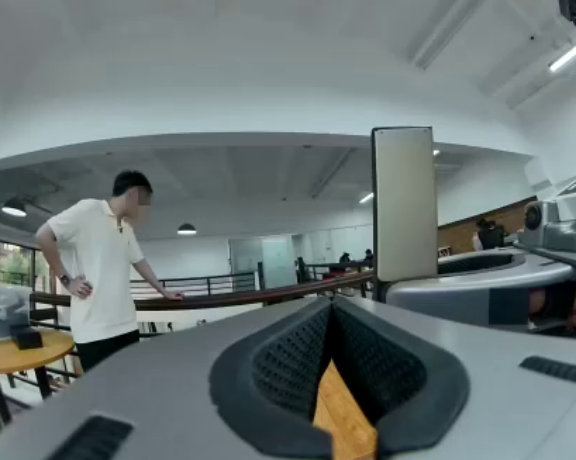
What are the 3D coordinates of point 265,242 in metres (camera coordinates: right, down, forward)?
(-0.720, 0.409, 6.931)

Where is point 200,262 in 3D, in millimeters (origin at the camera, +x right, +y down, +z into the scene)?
(-2656, 1013, 6526)

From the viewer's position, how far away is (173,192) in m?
5.738

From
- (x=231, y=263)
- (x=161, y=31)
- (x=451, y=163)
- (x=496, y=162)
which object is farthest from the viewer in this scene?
(x=231, y=263)

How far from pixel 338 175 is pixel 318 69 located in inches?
151.23

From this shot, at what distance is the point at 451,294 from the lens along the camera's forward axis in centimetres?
8.7

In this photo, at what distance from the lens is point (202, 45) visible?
1692mm

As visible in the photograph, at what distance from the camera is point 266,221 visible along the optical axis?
6.580 metres

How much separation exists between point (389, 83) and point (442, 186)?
464.9cm

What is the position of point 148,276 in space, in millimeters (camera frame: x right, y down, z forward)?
(-919, 322, 1341)

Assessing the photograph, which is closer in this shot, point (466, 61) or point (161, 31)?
point (161, 31)

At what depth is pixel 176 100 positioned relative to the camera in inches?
62.06

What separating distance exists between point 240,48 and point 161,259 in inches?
247.70

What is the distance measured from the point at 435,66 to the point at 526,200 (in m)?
3.535

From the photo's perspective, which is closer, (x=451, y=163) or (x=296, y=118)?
(x=296, y=118)

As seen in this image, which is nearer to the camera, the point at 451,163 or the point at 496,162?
the point at 496,162

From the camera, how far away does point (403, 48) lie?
205.2 cm

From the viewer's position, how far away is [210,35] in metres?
1.712

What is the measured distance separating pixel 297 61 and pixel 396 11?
4.850 ft

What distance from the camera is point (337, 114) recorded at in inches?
69.64

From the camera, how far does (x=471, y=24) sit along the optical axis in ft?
4.350

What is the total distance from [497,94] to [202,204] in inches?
315.06

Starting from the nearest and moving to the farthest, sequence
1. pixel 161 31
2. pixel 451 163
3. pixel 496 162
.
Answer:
pixel 161 31 < pixel 496 162 < pixel 451 163
